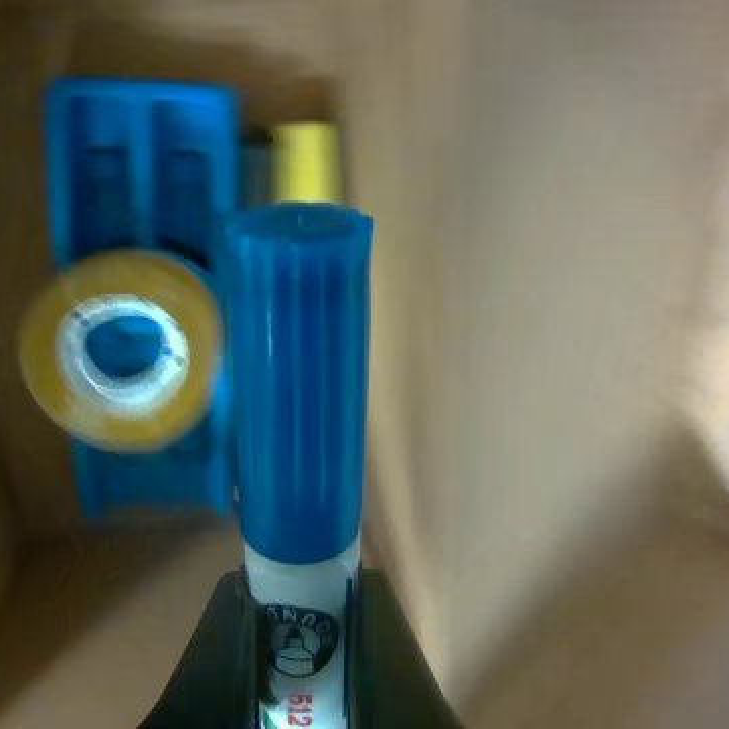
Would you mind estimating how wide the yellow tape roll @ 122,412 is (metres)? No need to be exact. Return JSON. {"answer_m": 0.06}
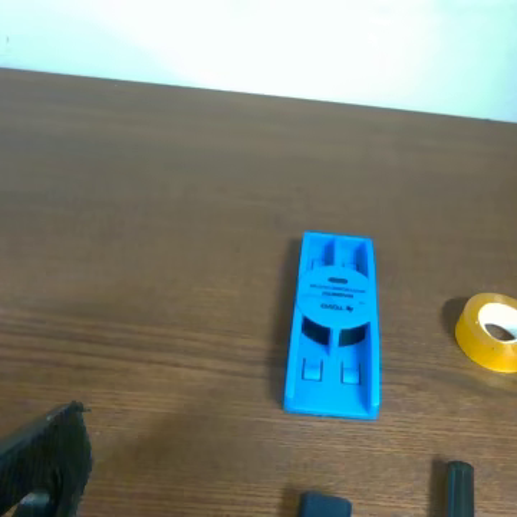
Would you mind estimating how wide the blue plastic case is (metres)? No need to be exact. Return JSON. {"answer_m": 0.05}
